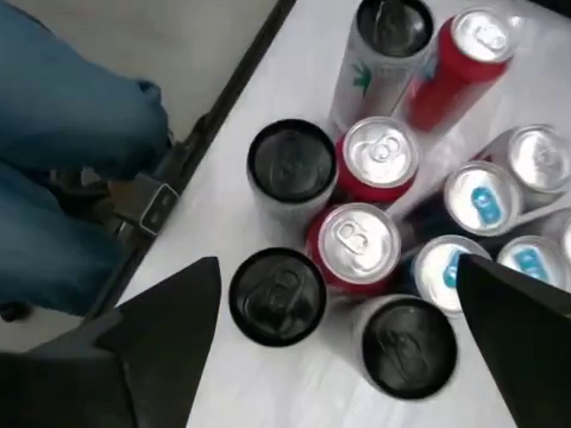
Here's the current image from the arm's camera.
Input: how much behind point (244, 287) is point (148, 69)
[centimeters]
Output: 108 cm
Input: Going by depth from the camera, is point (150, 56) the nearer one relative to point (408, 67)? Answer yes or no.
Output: no
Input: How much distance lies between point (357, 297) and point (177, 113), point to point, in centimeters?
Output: 113 cm
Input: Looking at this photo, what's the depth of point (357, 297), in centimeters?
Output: 27 cm
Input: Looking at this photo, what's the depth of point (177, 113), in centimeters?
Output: 126 cm
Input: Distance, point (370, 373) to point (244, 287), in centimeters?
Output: 8 cm
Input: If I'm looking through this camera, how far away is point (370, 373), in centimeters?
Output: 20 cm
